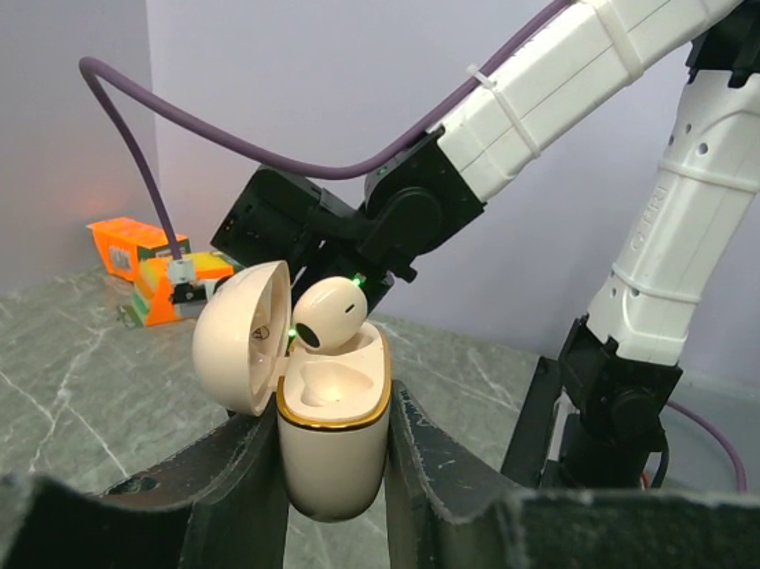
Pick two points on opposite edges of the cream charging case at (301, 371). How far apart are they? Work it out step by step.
Actual size ≈ 5.1 cm
Opposite edges: (229, 279), (381, 475)
Size in pixels = √((381 - 229)² + (475 - 279)²) = 248 px
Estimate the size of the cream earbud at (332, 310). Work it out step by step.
Actual size ≈ 1.8 cm
Opposite edges: (301, 342), (357, 286)
Size in pixels = √((357 - 301)² + (342 - 286)²) = 79 px
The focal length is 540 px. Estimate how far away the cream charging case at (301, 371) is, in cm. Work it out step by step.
Distance from the camera = focal length × actual size / size in pixels = 540 × 5.1 / 248 = 11.1 cm
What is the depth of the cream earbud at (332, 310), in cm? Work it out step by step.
Distance from the camera = focal length × actual size / size in pixels = 540 × 1.8 / 79 = 12.3 cm
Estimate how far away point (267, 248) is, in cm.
34.6
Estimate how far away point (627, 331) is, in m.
0.387
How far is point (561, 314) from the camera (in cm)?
72.7
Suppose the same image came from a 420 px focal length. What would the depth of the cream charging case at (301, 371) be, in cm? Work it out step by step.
Distance from the camera = focal length × actual size / size in pixels = 420 × 5.1 / 248 = 8.6 cm
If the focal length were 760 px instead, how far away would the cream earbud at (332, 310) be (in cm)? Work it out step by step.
Distance from the camera = focal length × actual size / size in pixels = 760 × 1.8 / 79 = 17.3 cm
